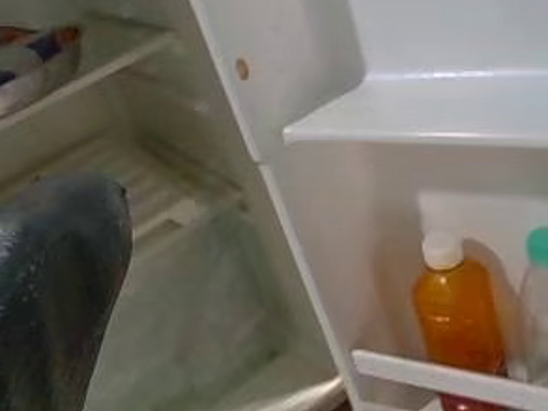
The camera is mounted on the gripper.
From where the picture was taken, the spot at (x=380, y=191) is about 563 mm away.
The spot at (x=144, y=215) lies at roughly 756 mm from the camera.
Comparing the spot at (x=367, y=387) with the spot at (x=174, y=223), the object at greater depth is the spot at (x=174, y=223).
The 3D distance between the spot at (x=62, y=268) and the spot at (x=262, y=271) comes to 732 mm.
